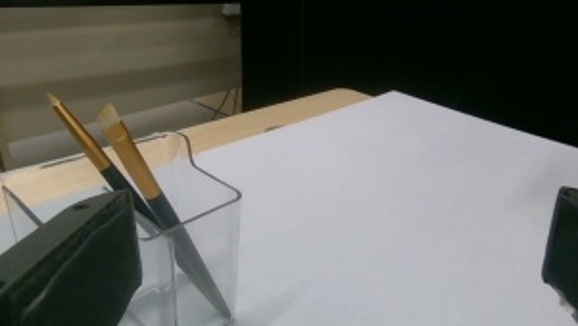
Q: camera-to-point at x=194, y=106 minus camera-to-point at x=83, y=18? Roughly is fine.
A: 70 cm
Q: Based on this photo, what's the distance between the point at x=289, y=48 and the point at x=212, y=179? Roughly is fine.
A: 143 cm
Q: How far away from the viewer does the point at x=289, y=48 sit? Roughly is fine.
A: 158 cm
